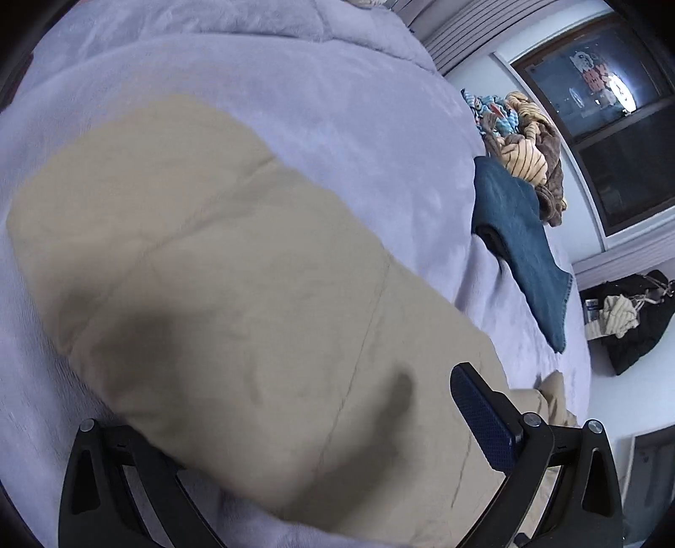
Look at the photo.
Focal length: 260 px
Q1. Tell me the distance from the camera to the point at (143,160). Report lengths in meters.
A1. 0.079m

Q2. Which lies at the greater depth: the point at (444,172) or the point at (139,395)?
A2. The point at (444,172)

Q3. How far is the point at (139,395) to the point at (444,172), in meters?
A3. 0.302m

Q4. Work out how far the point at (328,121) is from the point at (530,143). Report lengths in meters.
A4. 0.560m

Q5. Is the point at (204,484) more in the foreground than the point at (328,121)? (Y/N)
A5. Y

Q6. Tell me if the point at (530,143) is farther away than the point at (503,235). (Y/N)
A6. Y

